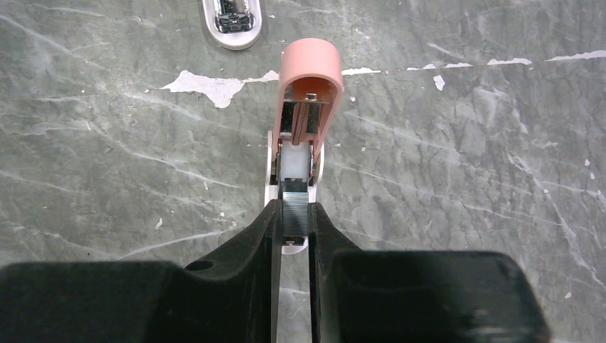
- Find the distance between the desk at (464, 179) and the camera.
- Depth: 19.1 cm.
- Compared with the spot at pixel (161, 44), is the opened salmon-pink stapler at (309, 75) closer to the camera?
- yep
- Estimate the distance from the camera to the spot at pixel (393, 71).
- Somewhere near 17.6 cm.
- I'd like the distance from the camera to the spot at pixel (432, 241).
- Roughly 19.2 cm from the viewpoint.
